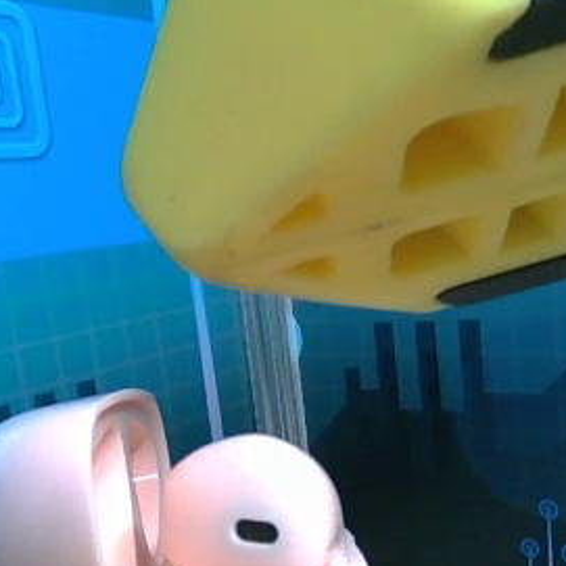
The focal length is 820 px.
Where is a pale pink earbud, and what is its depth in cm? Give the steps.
Position in the image: (253, 529)
Opposite edges: (163, 520), (341, 520)
Apparent span = 341 - 163 = 178 px
Actual span ≈ 1.5 cm
Depth = focal length * actual span / apparent span = 820 * 1.5 / 178 = 6.9 cm
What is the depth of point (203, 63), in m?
0.07
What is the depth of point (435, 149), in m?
0.07
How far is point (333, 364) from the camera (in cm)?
81.6
